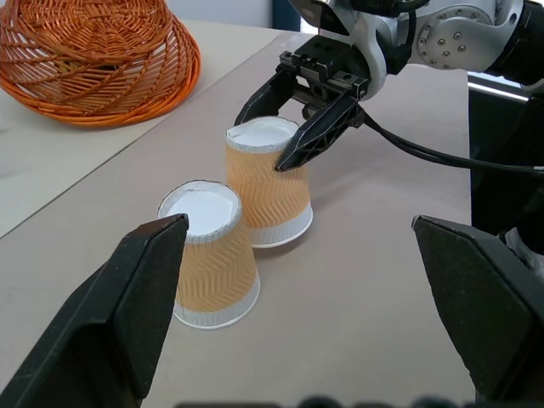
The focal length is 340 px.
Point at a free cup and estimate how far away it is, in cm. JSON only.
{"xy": [212, 255], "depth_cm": 19.6}
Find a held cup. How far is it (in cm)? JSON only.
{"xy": [267, 191], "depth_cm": 24.0}
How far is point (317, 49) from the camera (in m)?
0.257
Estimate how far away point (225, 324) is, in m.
0.229
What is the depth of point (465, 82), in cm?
52.8
